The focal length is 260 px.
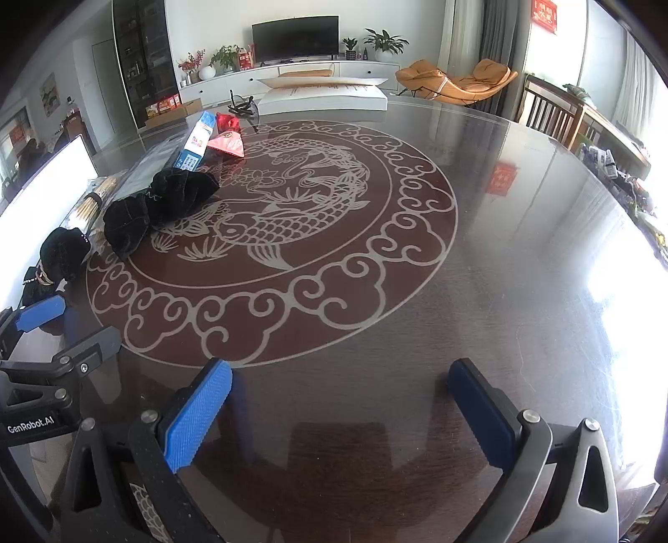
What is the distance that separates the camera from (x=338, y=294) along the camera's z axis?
5.60 inches

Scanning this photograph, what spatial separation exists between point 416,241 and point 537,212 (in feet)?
0.528

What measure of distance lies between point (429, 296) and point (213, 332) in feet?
0.404

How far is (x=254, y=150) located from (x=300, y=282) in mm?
202

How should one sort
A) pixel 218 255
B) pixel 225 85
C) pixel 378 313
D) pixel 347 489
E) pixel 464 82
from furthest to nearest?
pixel 225 85 → pixel 464 82 → pixel 218 255 → pixel 378 313 → pixel 347 489

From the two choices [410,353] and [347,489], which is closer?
[347,489]

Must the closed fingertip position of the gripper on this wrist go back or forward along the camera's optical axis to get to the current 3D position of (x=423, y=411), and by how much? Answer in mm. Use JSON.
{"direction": "back", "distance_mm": 25}

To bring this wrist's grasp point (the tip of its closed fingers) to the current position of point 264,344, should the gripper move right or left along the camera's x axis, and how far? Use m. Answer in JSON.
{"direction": "left", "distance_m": 0.039}

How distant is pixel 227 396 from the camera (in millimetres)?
109

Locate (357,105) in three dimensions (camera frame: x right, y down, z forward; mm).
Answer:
(32, -292, 340)

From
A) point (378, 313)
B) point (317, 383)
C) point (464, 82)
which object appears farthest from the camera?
point (464, 82)

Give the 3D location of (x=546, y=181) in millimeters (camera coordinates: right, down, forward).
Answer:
(290, -145, 245)

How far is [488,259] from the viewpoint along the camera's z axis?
0.158 metres

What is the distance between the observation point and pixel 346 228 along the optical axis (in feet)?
0.567

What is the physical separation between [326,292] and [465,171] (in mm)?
208

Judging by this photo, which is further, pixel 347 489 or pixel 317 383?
pixel 317 383

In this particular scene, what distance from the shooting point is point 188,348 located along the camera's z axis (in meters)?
0.122

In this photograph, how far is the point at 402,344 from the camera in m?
0.125

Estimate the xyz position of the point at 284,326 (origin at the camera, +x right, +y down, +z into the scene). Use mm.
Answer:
(-28, 21, 131)

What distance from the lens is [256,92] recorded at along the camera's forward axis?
6.986ft

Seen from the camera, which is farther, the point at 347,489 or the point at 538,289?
the point at 538,289

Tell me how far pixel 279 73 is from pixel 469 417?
9.976 feet

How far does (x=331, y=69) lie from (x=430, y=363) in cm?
293.3

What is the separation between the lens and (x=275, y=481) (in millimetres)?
86

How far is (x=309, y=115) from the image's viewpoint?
327mm

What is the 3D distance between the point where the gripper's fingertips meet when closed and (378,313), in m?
0.031

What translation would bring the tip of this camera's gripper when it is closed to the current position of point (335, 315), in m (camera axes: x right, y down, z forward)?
(-0.002, -0.021, 0.006)
